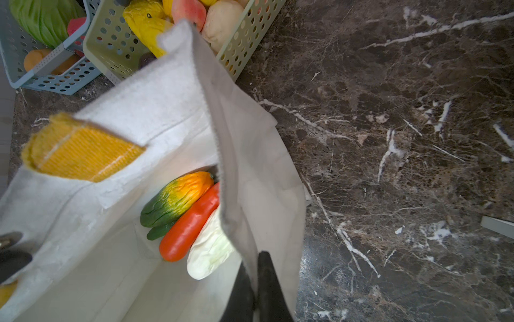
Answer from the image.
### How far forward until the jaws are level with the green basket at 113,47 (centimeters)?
Roughly 29.2cm ahead of the tips.

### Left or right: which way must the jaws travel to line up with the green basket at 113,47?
Hmm, left.

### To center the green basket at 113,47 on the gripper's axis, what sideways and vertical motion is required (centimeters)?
Move 24.0cm left and 10.9cm up.

